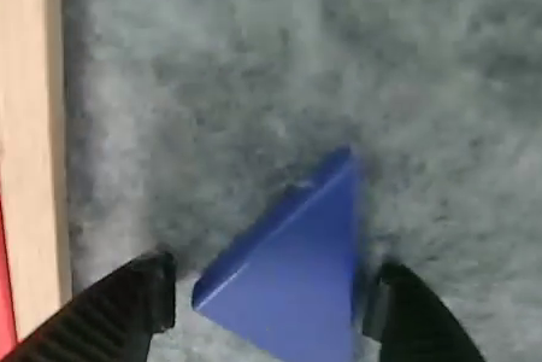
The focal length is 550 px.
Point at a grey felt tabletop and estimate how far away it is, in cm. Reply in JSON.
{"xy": [306, 9], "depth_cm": 8.8}
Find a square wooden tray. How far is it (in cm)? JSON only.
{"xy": [23, 66], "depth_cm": 8.6}
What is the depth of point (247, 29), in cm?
9.1
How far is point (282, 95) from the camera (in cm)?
9.7
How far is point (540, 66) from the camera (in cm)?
9.1
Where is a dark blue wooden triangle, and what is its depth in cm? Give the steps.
Position in the image: (294, 261)
Edges: (214, 262), (356, 269)
Size in the image = sqrt((356 - 214)^2 + (269 - 262)^2) = 142 px
Physical size ≈ 2.9 cm
Distance from the camera = focal length * physical size / size in the image = 550 * 2.9 / 142 = 11.2 cm
